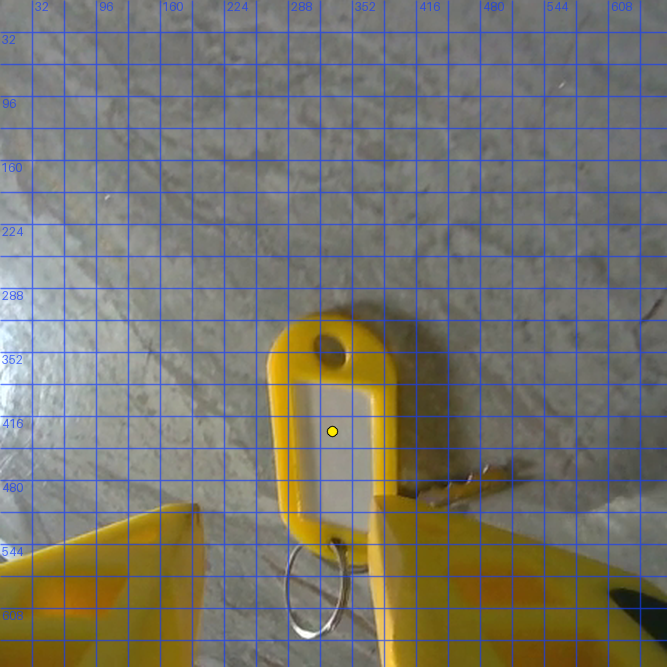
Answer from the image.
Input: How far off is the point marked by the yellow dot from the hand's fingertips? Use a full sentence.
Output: The distance from the fingertips to the point marked by the yellow dot is 19 mm.
